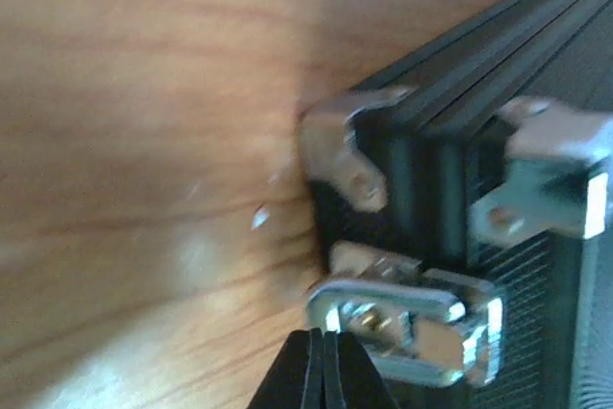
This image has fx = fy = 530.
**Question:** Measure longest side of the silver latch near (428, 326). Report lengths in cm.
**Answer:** 4.2

